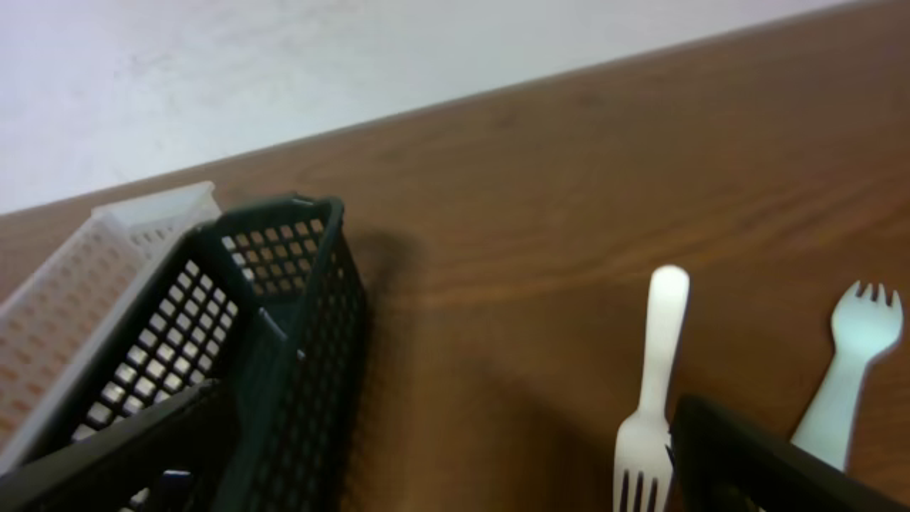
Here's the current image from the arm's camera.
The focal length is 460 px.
If the end effector travels 15 centimeters straight along where it's pointed, does it stop short of the white basket at column 59, row 313? Yes
What distance along the pointing axis separates the jaws from the black lattice basket at column 245, row 317? Tell me briefly. 23.6 centimeters more.
To line the hand up with the white utensil at column 643, row 468, how far left or right, and how far up or down? Answer in a sentence. You'd go 9.1 centimeters to the right and 11.3 centimeters down.
Please say if the white basket at column 59, row 313 is on the left or right of the tool. Tell me briefly. Left, judging by the image.
Would the gripper still be short of the white utensil at column 643, row 468 after advancing 14 centimeters in the direction it points? No
